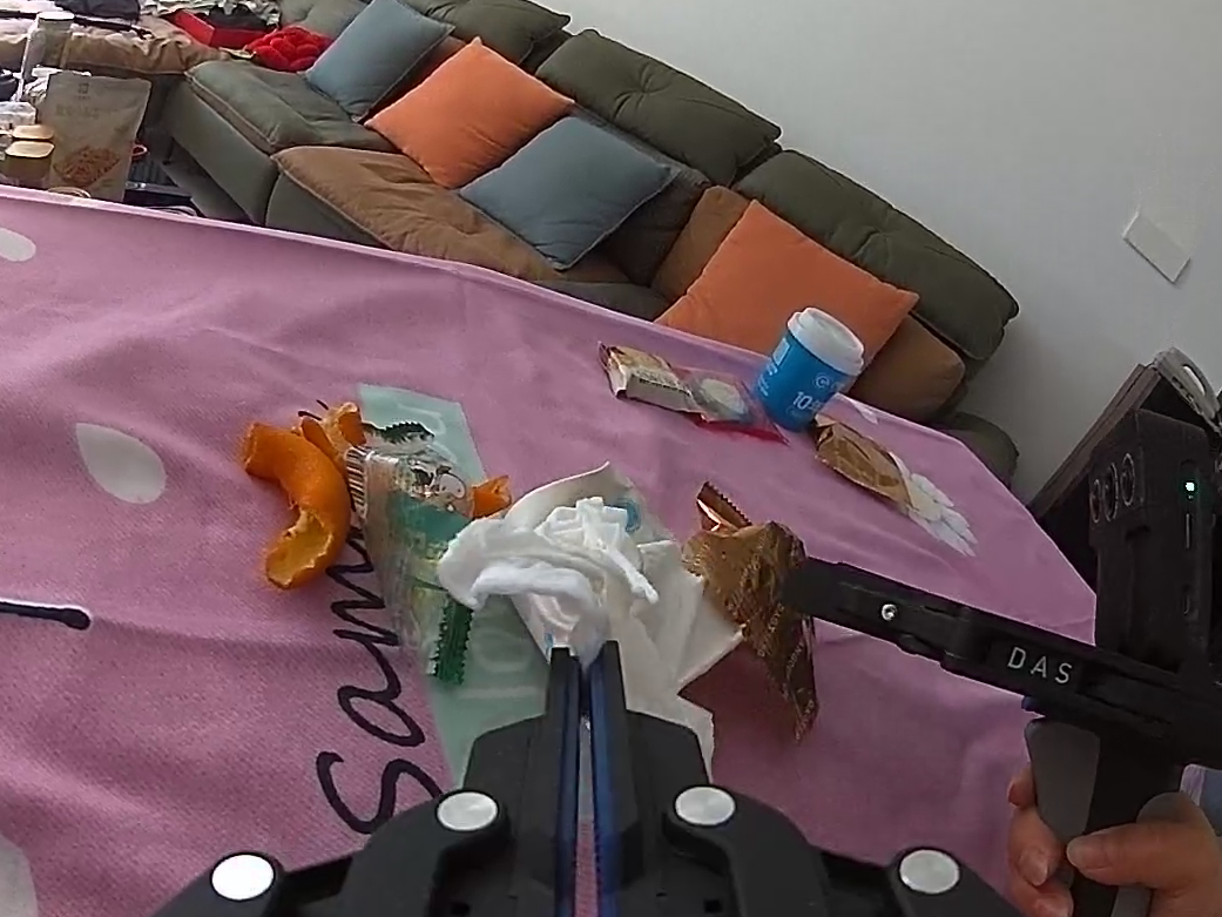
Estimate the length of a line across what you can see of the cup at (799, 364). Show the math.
Actual span ≈ 5.1 cm
Edges: (777, 345), (834, 395)
Apparent span = √((834 - 777)² + (395 - 345)²) = 76 px
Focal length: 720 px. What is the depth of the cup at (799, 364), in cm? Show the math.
Depth = focal length × actual span / apparent span = 720 × 5.1 / 76 = 48.3 cm
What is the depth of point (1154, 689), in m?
0.155
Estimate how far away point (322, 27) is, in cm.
198.9
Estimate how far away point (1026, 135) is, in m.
1.278
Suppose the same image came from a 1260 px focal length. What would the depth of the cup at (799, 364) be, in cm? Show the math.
Depth = focal length × actual span / apparent span = 1260 × 5.1 / 76 = 84.6 cm
